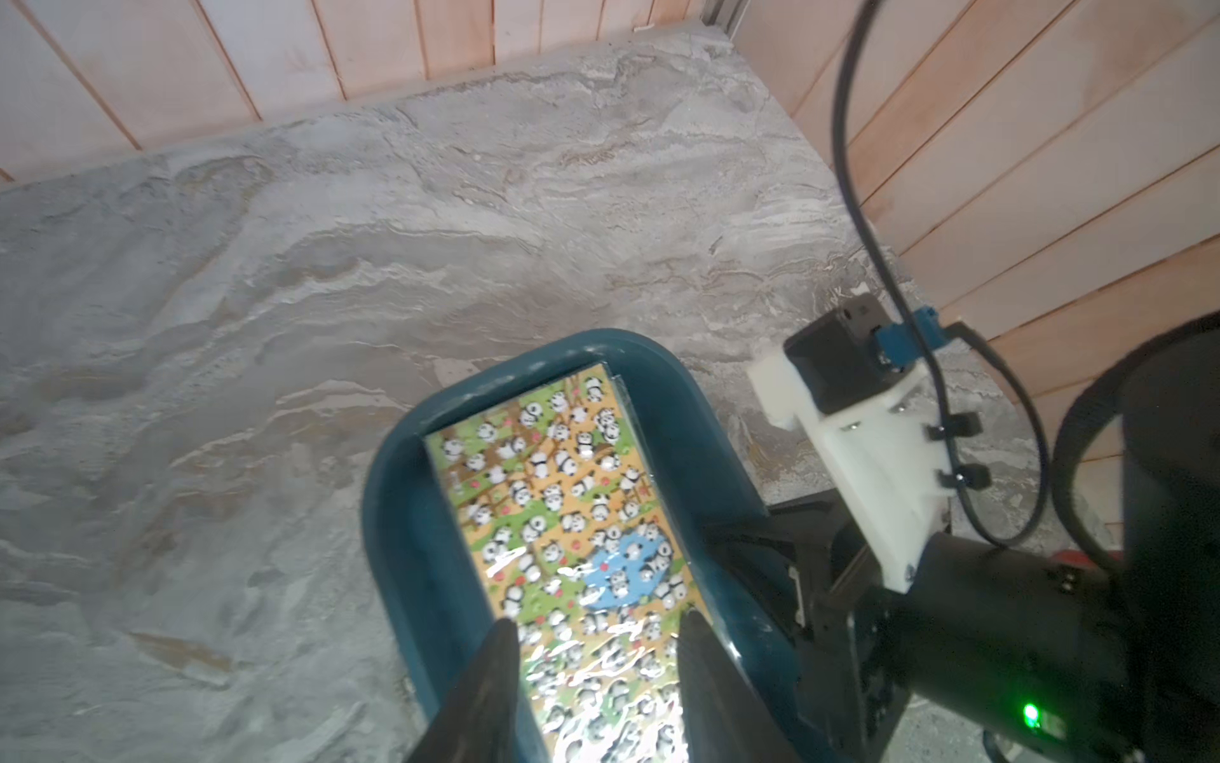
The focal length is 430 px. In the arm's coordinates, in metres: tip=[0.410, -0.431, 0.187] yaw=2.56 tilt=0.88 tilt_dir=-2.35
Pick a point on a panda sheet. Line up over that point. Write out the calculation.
Panda sheet: pixel (561, 494)
Spot straight below the gripper: (544, 603)
Offset right in the image ~ 0.005 m
Offset up in the image ~ 0.044 m
Image right, in the arm's axes = (cos(yaw), sin(yaw)) = (cos(2.56), sin(2.56)) = (-0.836, 0.549)
Image up, in the arm's axes = (-sin(yaw), cos(yaw)) = (-0.549, -0.836)
Move = offset right * image right + offset up * image up = 0.005 * (-0.836, 0.549) + 0.044 * (-0.549, -0.836) = (-0.028, -0.034) m
New position = tip + move = (0.410, -0.431) + (-0.028, -0.034) = (0.382, -0.465) m
Distance to move = sqrt((-0.028)**2 + (-0.034)**2) = 0.044 m
Already lined up (within 0.02 m)? 0.044 >= 0.02, so no
